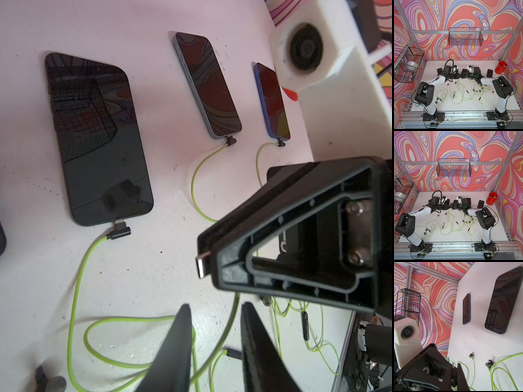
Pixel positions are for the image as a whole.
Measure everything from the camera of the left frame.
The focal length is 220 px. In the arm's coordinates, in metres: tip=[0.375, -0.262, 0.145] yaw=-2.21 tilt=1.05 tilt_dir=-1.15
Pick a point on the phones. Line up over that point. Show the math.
Phones: at (100, 143)
Where the gripper would land: (117, 302)
Gap right in the picture ≈ -0.039 m
Gap up in the picture ≈ 0.128 m
Picture right, in the arm's axes = (cos(yaw), sin(yaw)) = (cos(-2.21), sin(-2.21)) = (-0.597, -0.803)
Picture up, in the arm's axes = (-sin(yaw), cos(yaw)) = (0.803, -0.597)
Move = gap right × picture right + gap up × picture up = -0.039 × (-0.597, -0.803) + 0.128 × (0.803, -0.597) = (0.126, -0.045) m
New position = tip + move = (0.375, -0.262) + (0.126, -0.045) = (0.501, -0.307) m
Length of the move = √(0.126² + (-0.045)²) = 0.134 m
Already lined up (within 0.02 m)? 0.134 ≥ 0.02, so no
